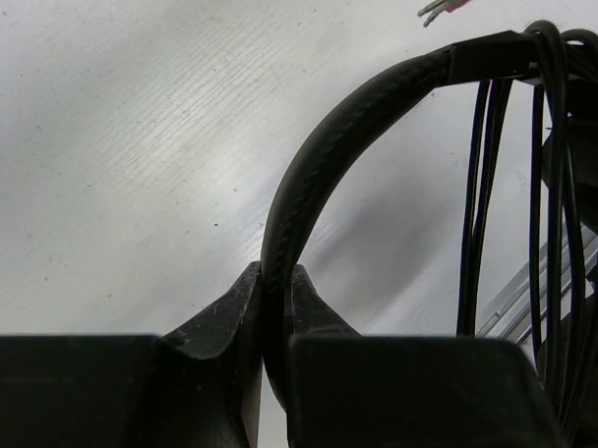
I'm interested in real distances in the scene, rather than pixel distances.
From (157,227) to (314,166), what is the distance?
0.492 ft

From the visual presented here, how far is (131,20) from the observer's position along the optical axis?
0.21m

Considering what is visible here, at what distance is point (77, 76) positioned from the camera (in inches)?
8.17

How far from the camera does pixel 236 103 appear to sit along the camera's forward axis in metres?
0.23

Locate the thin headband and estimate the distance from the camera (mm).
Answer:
[310,167], 107 mm

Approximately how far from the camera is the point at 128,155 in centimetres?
21.8

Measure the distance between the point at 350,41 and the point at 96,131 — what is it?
16.5 centimetres

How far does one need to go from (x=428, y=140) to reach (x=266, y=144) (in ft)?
0.38

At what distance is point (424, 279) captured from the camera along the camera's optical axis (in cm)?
28.3

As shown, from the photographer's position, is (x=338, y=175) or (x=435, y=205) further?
(x=435, y=205)

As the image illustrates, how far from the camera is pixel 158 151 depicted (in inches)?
8.78

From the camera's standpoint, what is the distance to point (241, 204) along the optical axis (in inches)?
9.44

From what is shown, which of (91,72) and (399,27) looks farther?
(399,27)

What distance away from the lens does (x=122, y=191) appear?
21.9 centimetres

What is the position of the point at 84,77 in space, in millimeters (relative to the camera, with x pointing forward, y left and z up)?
(209, 118, 80)

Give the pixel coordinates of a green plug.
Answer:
(449,2)

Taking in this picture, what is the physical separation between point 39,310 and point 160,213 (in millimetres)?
86

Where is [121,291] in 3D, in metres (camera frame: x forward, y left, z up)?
(0.224, 0.104, -0.040)

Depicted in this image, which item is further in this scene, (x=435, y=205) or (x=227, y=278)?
(x=435, y=205)
